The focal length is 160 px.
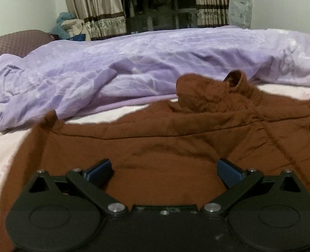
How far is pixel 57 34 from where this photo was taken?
1.634m

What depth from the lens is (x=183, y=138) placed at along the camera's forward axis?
0.158m

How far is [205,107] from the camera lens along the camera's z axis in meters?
0.211

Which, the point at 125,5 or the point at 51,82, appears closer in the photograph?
the point at 51,82

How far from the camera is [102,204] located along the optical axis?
6.3 cm

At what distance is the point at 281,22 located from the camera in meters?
1.052

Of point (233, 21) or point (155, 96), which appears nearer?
point (155, 96)

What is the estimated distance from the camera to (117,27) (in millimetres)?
1800

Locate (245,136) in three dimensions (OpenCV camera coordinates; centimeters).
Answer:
(9.3, 1.1, 14.9)

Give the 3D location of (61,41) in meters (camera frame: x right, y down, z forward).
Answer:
(-0.891, -0.768, 1.198)

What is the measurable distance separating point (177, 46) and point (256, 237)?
1.540 ft

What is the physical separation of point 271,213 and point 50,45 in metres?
1.577

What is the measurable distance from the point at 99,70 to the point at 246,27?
7.204 ft

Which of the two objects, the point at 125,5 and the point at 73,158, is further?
the point at 125,5

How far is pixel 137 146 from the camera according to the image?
157mm

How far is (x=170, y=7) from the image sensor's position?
8.071 feet

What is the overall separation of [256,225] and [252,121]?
140 mm
